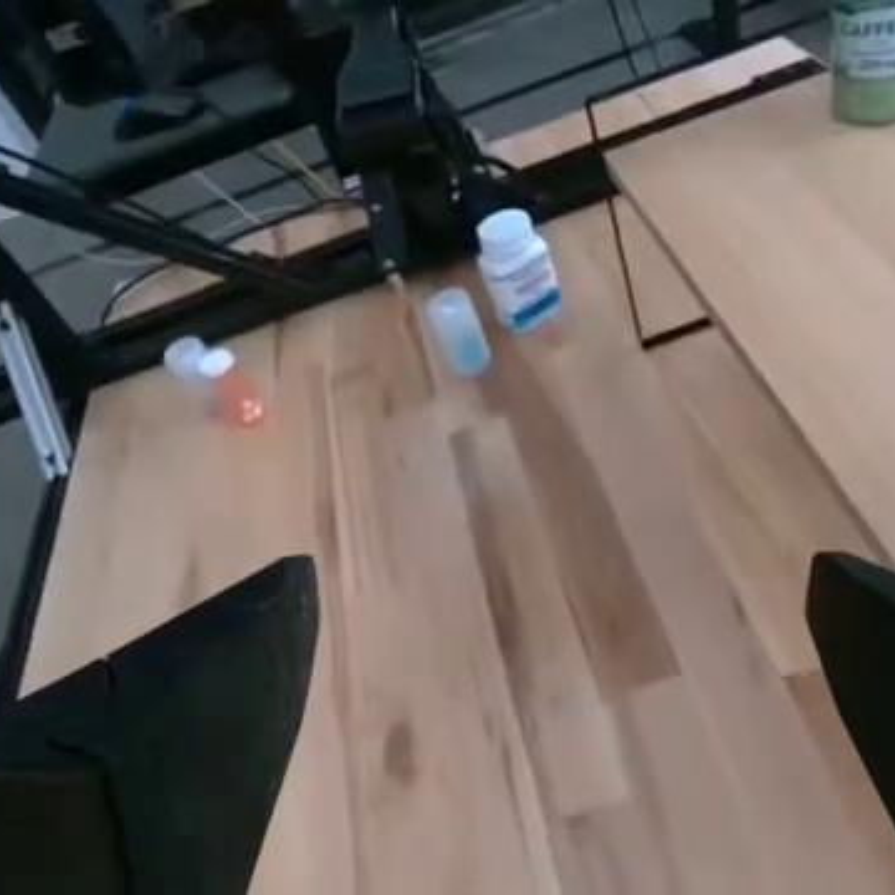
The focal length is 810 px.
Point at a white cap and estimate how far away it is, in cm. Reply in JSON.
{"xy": [215, 364], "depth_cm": 60.5}
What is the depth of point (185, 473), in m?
0.618
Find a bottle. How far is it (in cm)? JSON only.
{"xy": [518, 264], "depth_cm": 58.1}
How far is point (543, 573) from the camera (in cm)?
46.8
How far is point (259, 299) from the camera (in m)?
0.724
